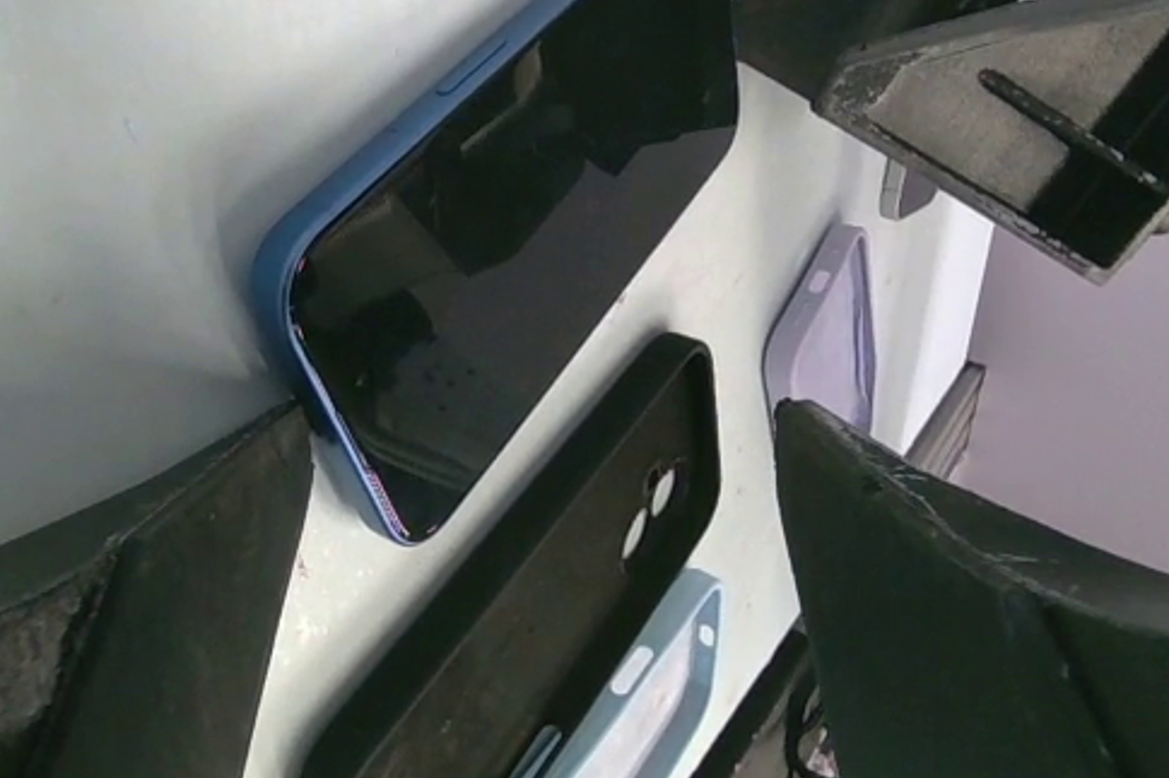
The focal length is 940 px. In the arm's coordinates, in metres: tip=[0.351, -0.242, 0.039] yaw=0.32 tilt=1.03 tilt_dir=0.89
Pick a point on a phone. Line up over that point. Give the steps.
Phone: pixel (512, 193)
Where the gripper would land: (422, 369)
Offset right in the image ≈ 0.026 m
Offset up in the image ≈ 0.025 m
Image right, in the arm's axes = (cos(yaw), sin(yaw)) = (cos(0.32), sin(0.32)) = (0.949, 0.315)
Image up, in the arm's axes = (-sin(yaw), cos(yaw)) = (-0.315, 0.949)
Move = offset right × image right + offset up × image up = 0.026 × (0.949, 0.315) + 0.025 × (-0.315, 0.949) = (0.017, 0.032) m
Goal = tip + move = (0.351, -0.242) + (0.017, 0.032) = (0.368, -0.210) m
Distance to move = √(0.017² + 0.032²) = 0.036 m
Already lined up (within 0.02 m)? 0.036 ≥ 0.02, so no
